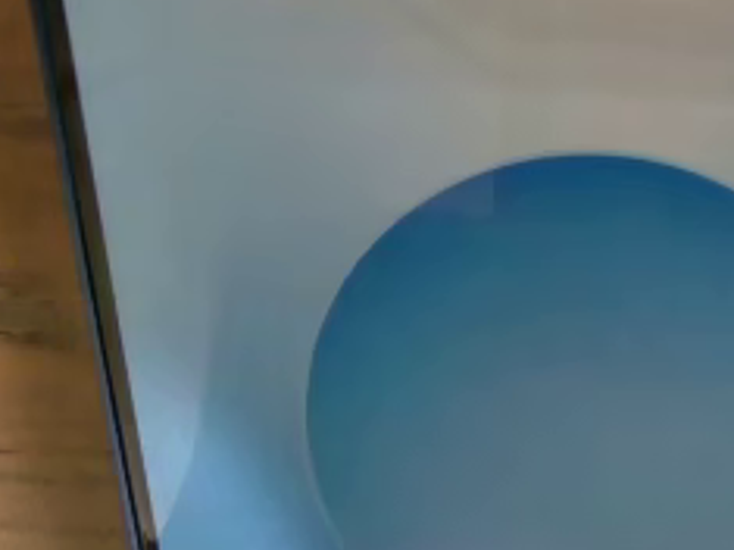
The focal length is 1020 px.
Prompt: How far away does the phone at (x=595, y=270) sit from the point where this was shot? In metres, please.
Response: That's 0.073 metres.

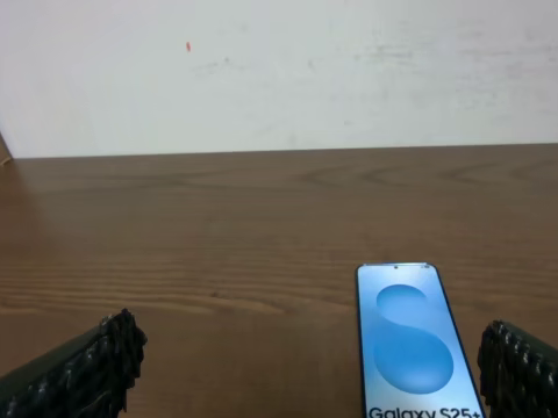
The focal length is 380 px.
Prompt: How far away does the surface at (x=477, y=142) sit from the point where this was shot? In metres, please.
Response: That's 0.572 metres.

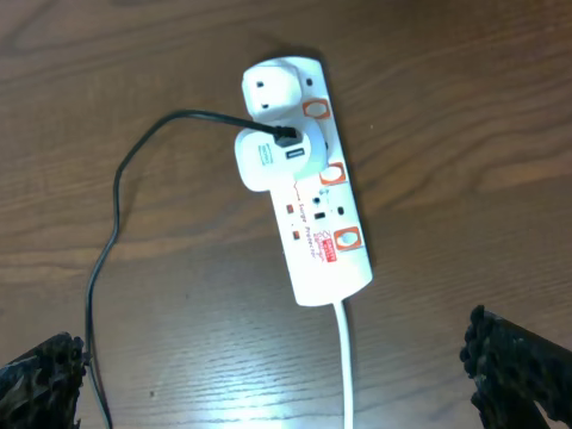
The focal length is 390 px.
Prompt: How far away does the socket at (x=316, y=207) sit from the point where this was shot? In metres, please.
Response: That's 0.317 metres.

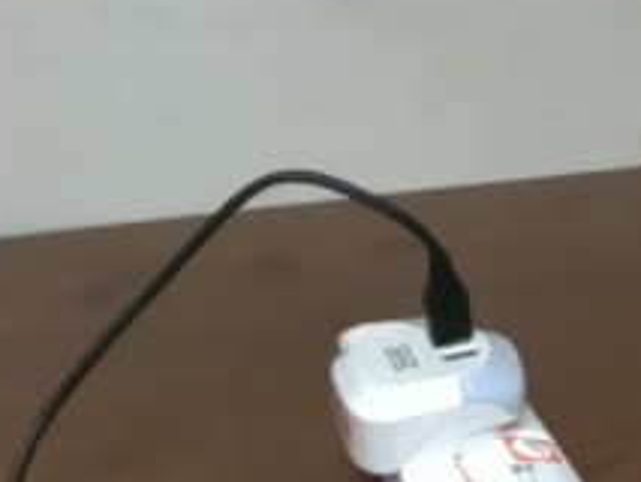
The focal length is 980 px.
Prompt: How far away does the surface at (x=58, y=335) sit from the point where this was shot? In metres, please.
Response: That's 0.505 metres.

